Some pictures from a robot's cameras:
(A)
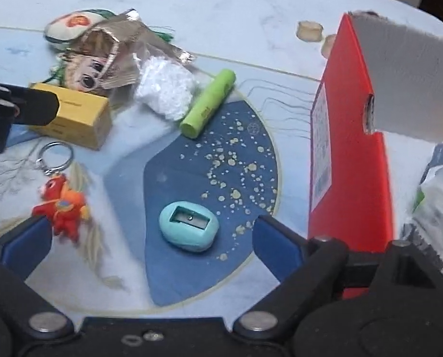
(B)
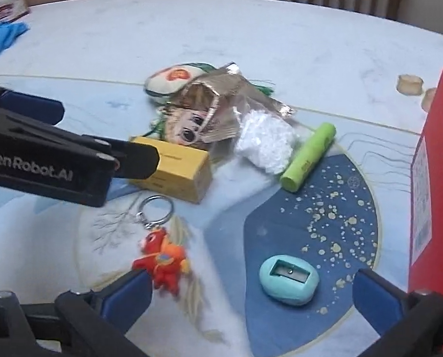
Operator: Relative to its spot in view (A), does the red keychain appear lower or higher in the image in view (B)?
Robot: lower
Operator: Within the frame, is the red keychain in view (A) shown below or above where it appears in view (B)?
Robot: above
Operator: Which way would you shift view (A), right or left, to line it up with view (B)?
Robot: right
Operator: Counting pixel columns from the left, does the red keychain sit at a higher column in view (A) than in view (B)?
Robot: no
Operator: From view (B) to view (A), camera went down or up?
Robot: down
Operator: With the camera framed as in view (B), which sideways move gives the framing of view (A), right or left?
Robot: right
